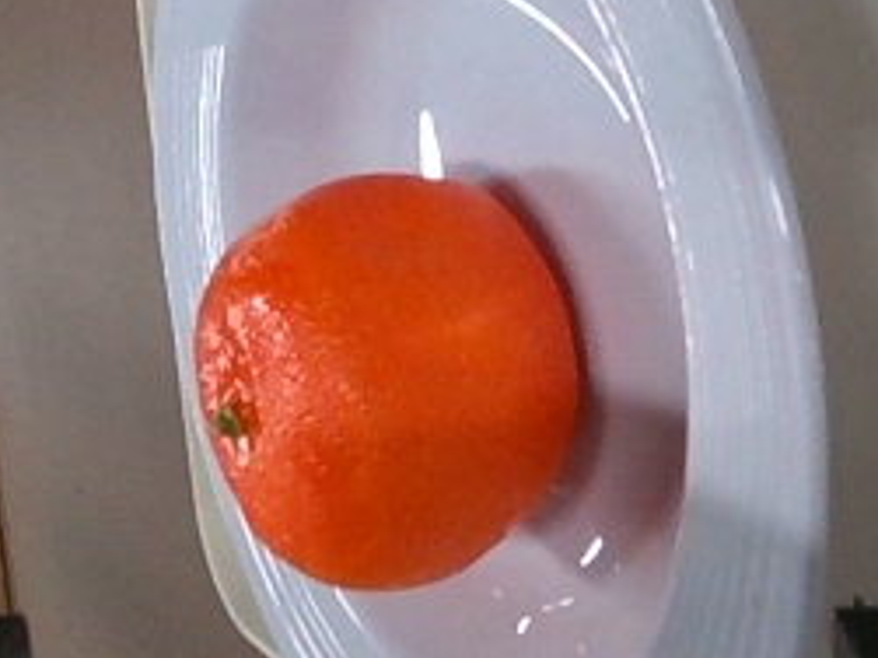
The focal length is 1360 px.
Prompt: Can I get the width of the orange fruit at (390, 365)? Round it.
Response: 7 centimetres.

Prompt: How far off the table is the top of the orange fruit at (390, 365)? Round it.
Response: 7 centimetres.

